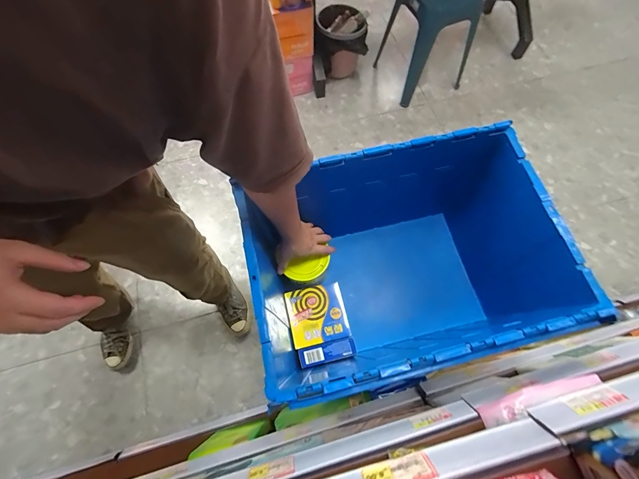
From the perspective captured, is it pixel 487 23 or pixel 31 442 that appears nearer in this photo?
pixel 31 442

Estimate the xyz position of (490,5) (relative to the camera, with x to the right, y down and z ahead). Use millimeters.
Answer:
(1177, -1614, 2187)

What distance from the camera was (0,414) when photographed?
1243 mm

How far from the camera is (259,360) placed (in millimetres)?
1294

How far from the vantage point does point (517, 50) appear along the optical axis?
199.1cm

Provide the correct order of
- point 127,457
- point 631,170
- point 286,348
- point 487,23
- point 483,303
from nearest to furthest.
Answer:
1. point 286,348
2. point 483,303
3. point 127,457
4. point 631,170
5. point 487,23

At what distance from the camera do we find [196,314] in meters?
1.367

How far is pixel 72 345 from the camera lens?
129.3 centimetres

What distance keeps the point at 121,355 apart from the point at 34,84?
126.4 cm

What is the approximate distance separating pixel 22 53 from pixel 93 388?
58.82 inches

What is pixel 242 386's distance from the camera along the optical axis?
1.254 meters

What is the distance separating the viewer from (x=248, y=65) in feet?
0.947

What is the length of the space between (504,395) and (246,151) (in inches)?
22.11

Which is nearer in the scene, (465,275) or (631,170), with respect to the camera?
(465,275)

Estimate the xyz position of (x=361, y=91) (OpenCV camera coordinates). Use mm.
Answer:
(259, -920, 1967)

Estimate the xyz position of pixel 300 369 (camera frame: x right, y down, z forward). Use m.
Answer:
(-0.043, 0.296, 0.719)

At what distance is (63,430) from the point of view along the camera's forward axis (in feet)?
3.952

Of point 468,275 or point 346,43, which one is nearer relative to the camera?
point 468,275

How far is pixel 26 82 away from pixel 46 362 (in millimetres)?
1518

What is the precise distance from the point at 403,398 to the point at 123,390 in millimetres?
1090

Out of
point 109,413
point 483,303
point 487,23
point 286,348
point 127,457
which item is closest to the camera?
point 286,348

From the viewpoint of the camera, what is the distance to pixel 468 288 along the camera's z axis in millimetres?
893

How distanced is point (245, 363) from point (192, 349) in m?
0.220
